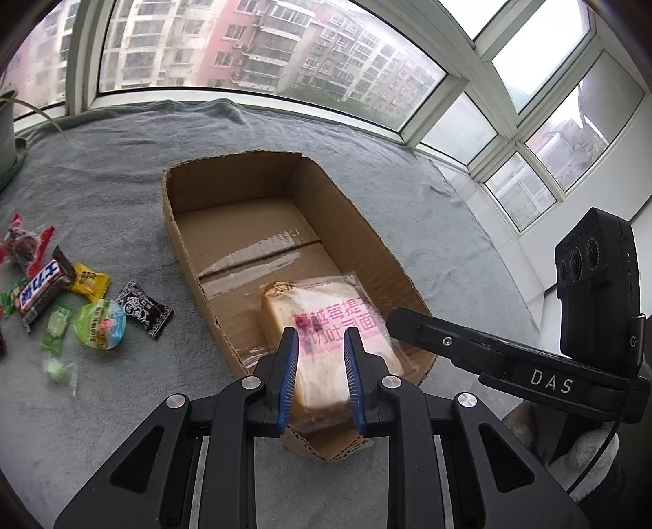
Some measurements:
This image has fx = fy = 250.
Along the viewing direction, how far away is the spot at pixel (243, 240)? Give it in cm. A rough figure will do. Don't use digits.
twenty-four centimetres
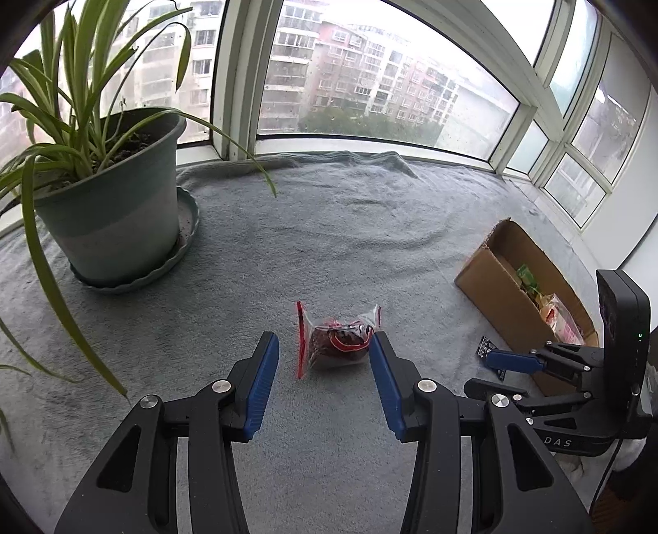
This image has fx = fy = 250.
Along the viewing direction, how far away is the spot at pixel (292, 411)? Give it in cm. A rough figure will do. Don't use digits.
fifteen centimetres
